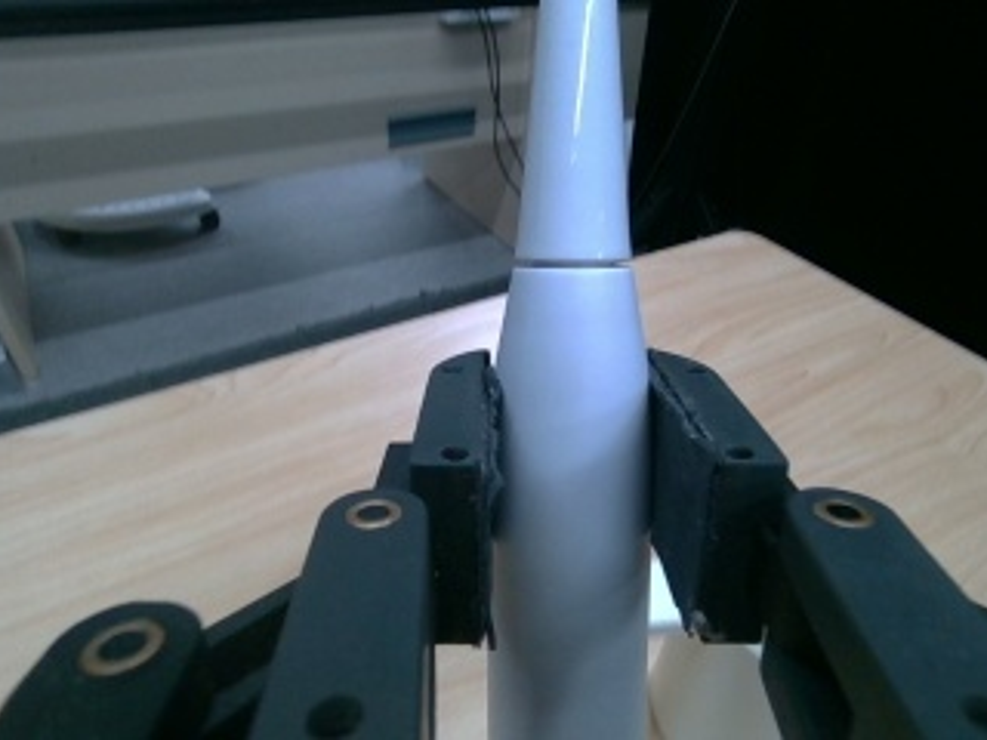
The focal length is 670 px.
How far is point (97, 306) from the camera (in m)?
1.507
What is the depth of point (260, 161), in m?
1.323
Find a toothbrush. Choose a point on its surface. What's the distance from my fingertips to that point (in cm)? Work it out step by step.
Where the fingertips would meet: pixel (554, 414), depth ~ 11.4 cm
Toothbrush: pixel (565, 664), depth ~ 9.6 cm
Ahead = object depth - fingertip depth = 9.6 - 11.4 = -1.8 cm
Right of the fingertips ~ 0.0 cm
Down from the fingertips ~ 3.5 cm
Distance = sqrt(ahead**2 + right**2 + down**2) = sqrt((-1.8)**2 + 0.0**2 + 3.5**2) = 3.9 cm
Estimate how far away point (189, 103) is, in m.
1.198
